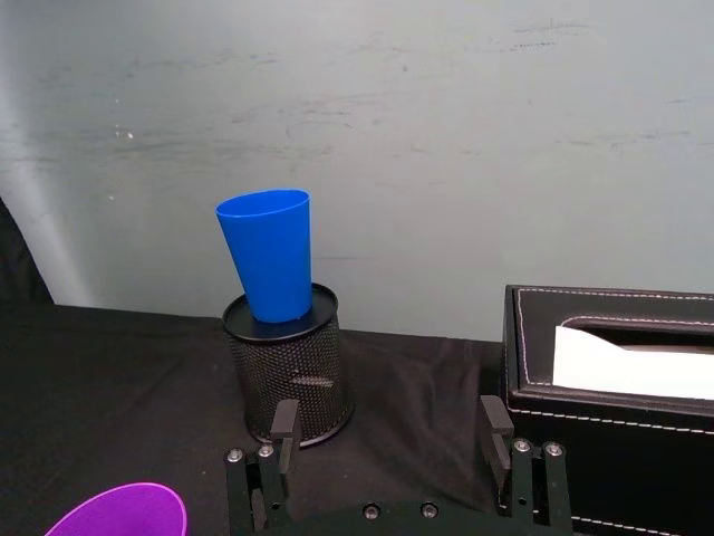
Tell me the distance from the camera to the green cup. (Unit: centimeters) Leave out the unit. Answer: Not in the image.
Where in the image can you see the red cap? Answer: Not visible.
What is the direct line distance between point 312,181 and the blue cup at 269,255? (Unit: centimeters) Leave out the unit. Answer: 47.1
